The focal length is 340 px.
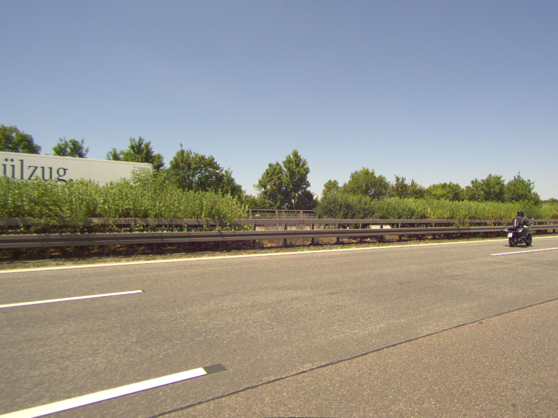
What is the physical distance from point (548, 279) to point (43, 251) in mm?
12593

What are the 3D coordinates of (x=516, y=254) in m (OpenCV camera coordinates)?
(8.13, 1.48, 11.23)

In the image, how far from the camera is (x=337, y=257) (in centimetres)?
993

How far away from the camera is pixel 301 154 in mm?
40818

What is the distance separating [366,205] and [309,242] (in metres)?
4.31

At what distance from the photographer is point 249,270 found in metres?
7.85

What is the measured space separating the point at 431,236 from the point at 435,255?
6.88 meters

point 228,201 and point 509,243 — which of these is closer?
point 228,201

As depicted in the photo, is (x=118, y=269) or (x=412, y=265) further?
(x=412, y=265)

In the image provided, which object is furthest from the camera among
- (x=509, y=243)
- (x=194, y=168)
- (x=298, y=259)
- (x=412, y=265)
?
(x=194, y=168)

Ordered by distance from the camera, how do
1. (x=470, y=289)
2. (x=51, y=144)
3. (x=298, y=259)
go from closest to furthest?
(x=470, y=289)
(x=298, y=259)
(x=51, y=144)

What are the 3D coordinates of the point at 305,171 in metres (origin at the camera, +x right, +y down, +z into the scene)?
(3.26, -4.42, 41.68)

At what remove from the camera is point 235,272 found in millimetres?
7828

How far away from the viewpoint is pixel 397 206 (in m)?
17.5

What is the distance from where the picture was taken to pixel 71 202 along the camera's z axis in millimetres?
9658

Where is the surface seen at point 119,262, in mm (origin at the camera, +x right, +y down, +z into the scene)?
(-3964, 1288, 8843)

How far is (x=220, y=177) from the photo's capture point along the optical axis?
3566 cm

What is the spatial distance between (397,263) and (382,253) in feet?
6.98

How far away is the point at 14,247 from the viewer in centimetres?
955

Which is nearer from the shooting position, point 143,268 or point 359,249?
point 143,268

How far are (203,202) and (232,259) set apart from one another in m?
2.95

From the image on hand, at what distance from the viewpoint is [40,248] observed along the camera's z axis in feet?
32.6

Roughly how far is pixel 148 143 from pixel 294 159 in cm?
1560
